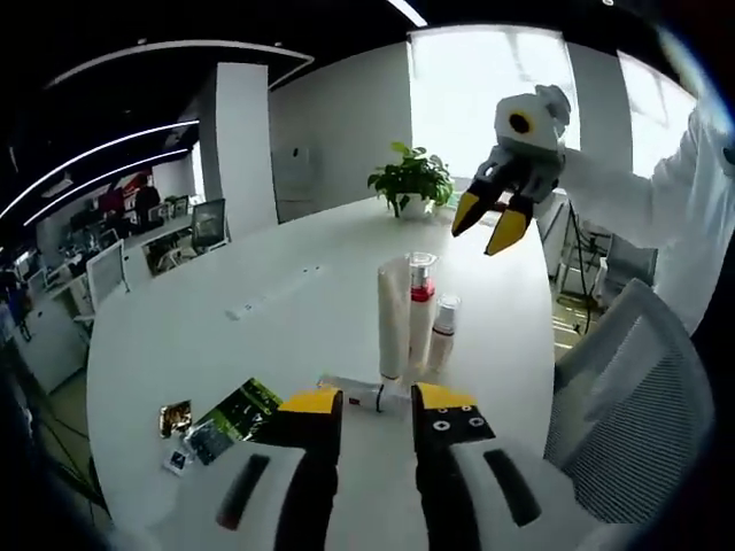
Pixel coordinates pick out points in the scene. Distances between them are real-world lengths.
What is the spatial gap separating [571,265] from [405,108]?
7.613 ft

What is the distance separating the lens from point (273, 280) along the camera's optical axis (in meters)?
0.606

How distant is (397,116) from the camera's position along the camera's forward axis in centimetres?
228.4

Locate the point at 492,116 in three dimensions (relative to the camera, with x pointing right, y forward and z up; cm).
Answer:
(119.4, 180.8, 158.1)

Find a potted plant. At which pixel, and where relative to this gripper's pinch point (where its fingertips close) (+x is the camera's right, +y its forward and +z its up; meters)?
(411, 178), offset (0.175, 0.860, 0.471)

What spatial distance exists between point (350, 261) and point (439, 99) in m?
2.384

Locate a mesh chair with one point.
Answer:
(637, 390)

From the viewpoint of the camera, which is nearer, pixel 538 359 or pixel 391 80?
pixel 538 359

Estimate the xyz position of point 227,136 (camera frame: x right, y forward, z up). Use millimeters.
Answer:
(-1653, 2084, 1605)

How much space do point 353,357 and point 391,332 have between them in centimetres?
14.2

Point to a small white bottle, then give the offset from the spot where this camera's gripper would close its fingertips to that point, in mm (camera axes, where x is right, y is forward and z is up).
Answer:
[443,333], offset (91, 158, -20)

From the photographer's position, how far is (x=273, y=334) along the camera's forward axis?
414mm

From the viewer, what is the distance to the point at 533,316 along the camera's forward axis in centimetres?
41.3

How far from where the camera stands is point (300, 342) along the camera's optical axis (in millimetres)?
395

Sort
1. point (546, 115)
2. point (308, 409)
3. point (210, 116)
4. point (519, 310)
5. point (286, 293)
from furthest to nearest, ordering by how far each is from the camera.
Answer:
1. point (210, 116)
2. point (286, 293)
3. point (519, 310)
4. point (546, 115)
5. point (308, 409)

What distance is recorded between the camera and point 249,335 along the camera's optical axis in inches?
16.06

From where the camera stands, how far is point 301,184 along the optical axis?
3281 mm

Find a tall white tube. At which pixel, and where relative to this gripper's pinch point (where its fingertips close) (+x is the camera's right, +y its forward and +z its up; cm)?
[393, 319], offset (2.4, 11.6, 0.6)

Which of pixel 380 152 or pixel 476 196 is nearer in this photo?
pixel 476 196

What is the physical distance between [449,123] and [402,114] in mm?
536

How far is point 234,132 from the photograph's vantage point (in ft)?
7.025

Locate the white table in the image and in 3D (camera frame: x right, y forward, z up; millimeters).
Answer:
(207, 333), at (-341, 408, -120)

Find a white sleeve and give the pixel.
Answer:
(678,184)
